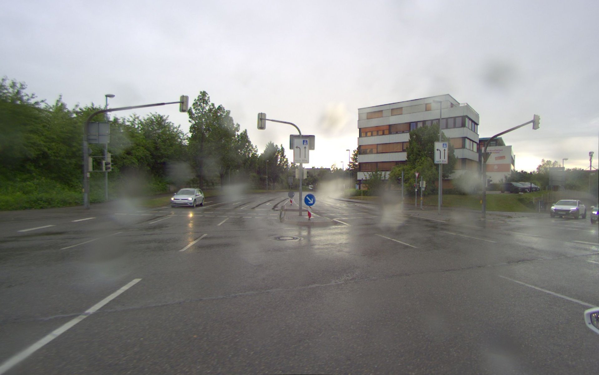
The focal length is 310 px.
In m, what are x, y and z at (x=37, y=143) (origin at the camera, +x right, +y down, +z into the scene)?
(-18.68, -3.17, 21.74)

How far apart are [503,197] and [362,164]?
24.6 meters

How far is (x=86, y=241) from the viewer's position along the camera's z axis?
8.66 meters

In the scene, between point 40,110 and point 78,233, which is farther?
point 40,110

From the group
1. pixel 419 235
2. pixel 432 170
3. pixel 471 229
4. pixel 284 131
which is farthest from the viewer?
pixel 432 170

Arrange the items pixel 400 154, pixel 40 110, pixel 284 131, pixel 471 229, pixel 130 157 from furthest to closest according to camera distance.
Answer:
pixel 400 154
pixel 130 157
pixel 40 110
pixel 284 131
pixel 471 229

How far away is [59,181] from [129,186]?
659 centimetres

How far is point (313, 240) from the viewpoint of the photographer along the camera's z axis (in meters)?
15.3

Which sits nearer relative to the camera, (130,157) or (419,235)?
(419,235)

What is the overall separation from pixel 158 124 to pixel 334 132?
27.8 m

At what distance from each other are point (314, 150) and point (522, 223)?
12085 millimetres

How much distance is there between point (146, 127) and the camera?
37.4 m

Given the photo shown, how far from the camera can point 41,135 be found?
22.5m

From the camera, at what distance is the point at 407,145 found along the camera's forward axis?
4621 cm

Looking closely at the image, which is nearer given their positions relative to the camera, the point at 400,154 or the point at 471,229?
the point at 471,229

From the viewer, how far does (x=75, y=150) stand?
79.5ft

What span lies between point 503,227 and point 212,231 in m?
13.0

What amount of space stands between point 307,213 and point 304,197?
79 cm

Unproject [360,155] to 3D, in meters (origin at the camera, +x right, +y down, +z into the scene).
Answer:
(11.18, -6.35, 58.94)

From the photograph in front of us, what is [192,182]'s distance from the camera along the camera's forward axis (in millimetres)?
46469

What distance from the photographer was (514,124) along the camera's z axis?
2048 cm

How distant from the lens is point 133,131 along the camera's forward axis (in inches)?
1339

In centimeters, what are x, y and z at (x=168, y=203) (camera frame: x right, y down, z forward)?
(-1090, 106, 2512)
